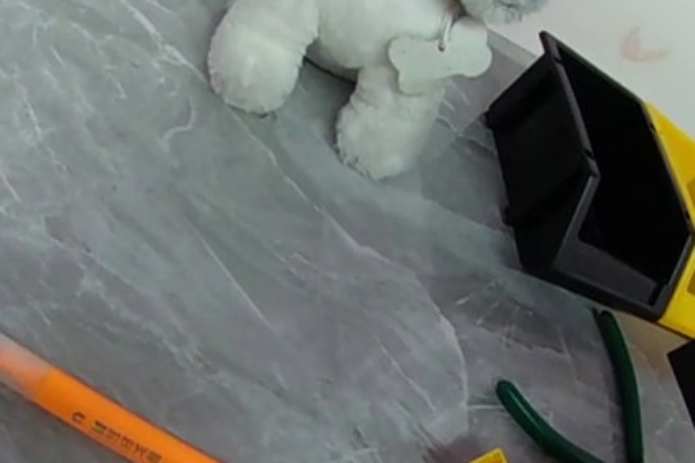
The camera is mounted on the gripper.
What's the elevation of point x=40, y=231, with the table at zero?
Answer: 0.0 in
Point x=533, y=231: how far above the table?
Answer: 0.7 in
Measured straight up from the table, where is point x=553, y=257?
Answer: 1.4 in
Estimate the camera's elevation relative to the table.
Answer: 9.6 in
